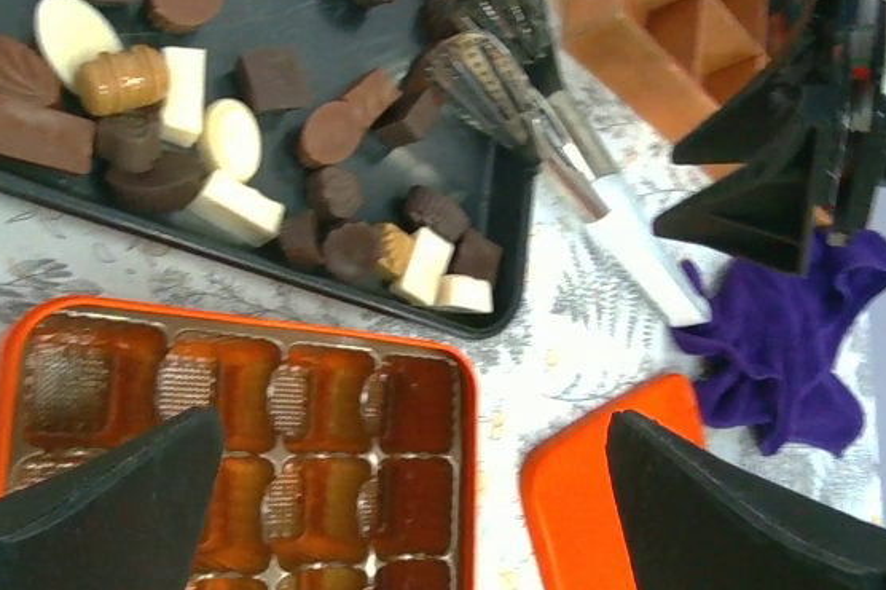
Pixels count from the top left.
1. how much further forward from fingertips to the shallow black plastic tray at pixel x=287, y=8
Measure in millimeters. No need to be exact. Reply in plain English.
Only counting the approach direction, the shallow black plastic tray is forward of the fingertip plane by 250 millimetres.
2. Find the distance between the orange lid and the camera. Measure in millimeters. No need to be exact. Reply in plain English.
The estimated depth of the orange lid from the camera is 405 millimetres.
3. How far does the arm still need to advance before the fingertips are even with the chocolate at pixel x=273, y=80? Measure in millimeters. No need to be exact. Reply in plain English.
Depth-wise, along the approach, the chocolate at pixel x=273, y=80 lies in front of the fingers by 198 millimetres.
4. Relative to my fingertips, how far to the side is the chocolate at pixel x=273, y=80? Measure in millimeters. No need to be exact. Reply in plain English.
The off-center distance of the chocolate at pixel x=273, y=80 from the gripper centerline is 65 millimetres left.
